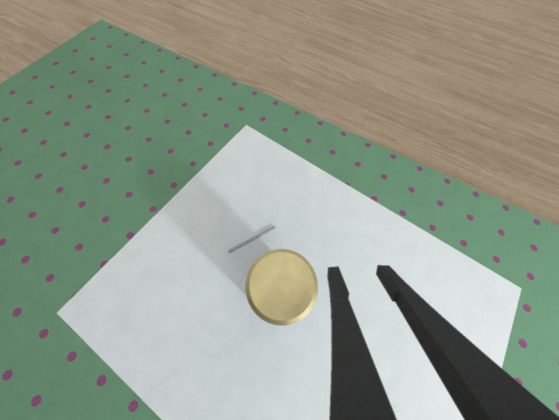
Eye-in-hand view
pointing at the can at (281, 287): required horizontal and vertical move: Left: 45 millimetres; down: 56 millimetres.
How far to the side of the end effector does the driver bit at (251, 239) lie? Left: 87 millimetres.
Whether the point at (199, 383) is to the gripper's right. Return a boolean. False
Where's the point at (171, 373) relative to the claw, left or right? Left.
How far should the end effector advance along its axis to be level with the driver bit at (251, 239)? 180 millimetres.
